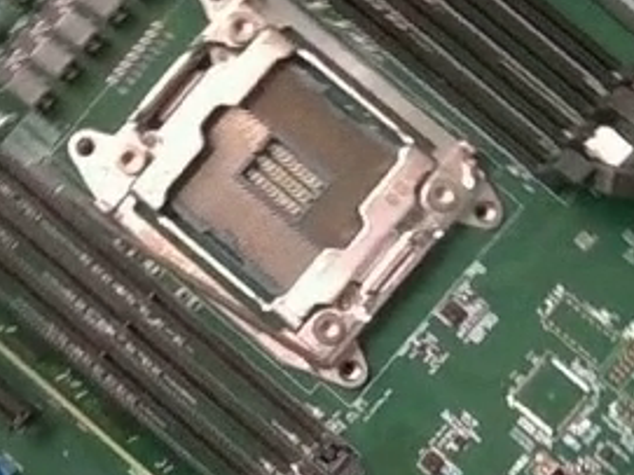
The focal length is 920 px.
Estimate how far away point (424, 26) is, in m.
0.246
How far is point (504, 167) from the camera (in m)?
0.249
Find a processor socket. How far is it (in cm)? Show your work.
Location: (272, 174)
Edges: (162, 78), (406, 279)
Apparent size = √((406 − 162)² + (279 − 78)²) = 316 px
Physical size ≈ 8.4 cm
Depth = focal length × physical size / apparent size = 920 × 8.4 / 316 = 24.5 cm
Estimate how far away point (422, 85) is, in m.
0.250
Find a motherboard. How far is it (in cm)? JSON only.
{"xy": [141, 216], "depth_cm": 25.2}
